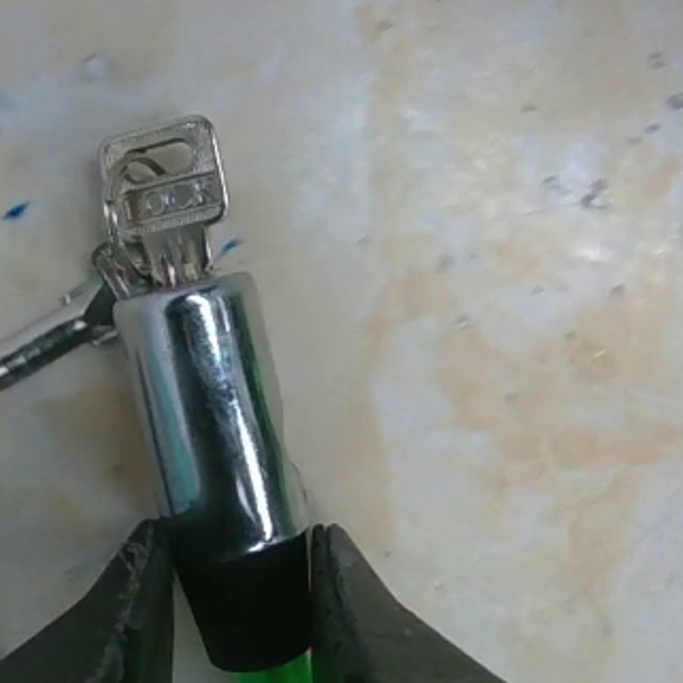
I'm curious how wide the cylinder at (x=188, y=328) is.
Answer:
19 mm
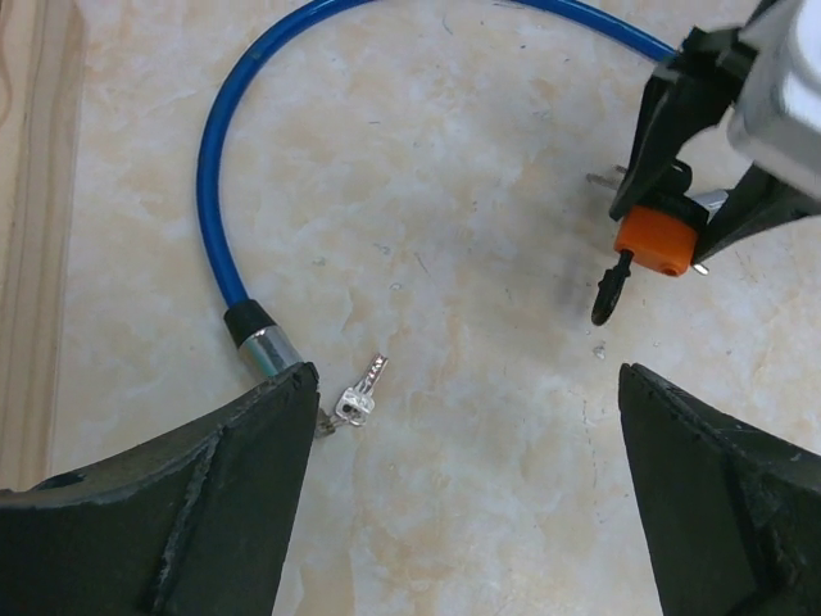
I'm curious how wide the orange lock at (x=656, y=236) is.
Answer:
43 mm
